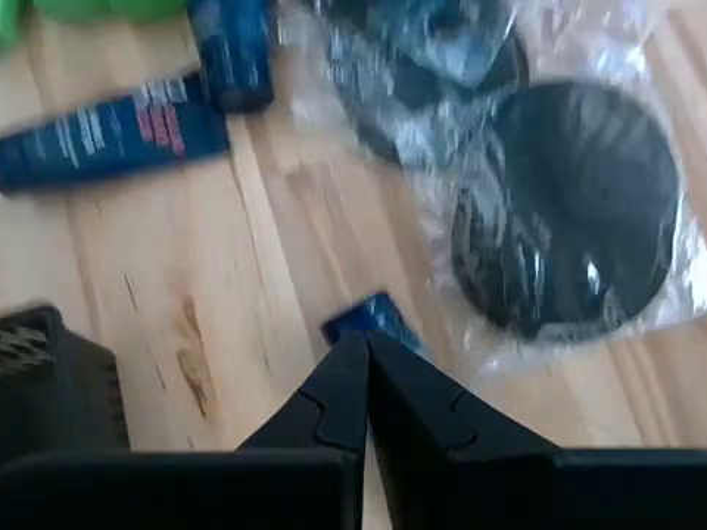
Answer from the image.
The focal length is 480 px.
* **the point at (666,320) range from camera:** 17.5 cm
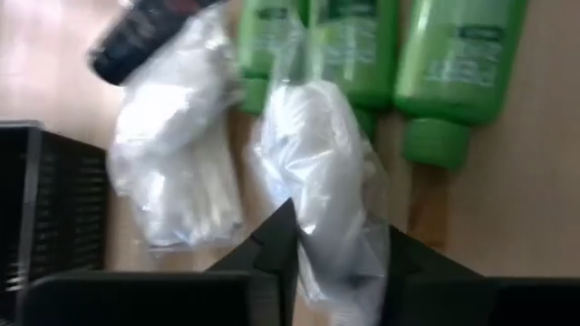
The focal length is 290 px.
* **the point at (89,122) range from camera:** 23.3 cm
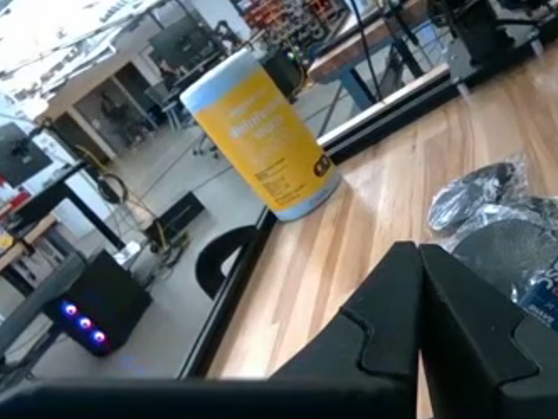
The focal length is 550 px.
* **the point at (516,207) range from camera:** 38.6 cm
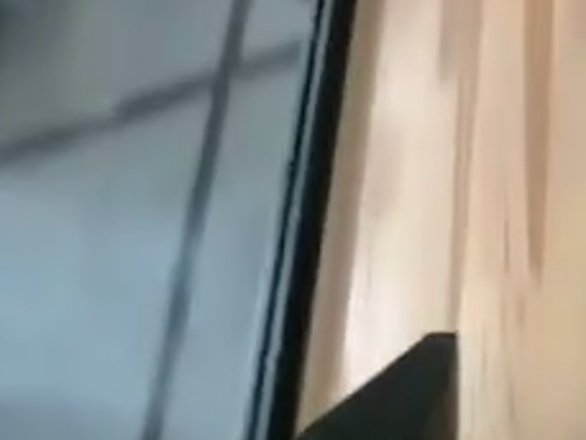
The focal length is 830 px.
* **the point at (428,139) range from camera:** 44.0 cm
